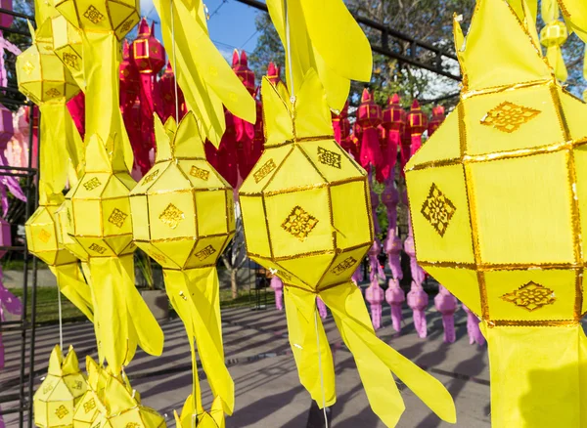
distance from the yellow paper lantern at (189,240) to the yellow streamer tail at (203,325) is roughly 0.6 feet
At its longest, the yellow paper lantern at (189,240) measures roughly 1.9 feet.
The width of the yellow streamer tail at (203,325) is 0.2 feet.
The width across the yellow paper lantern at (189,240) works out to 0.6 feet.
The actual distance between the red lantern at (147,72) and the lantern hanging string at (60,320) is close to 4.5 feet.
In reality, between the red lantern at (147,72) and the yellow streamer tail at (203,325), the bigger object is the red lantern.
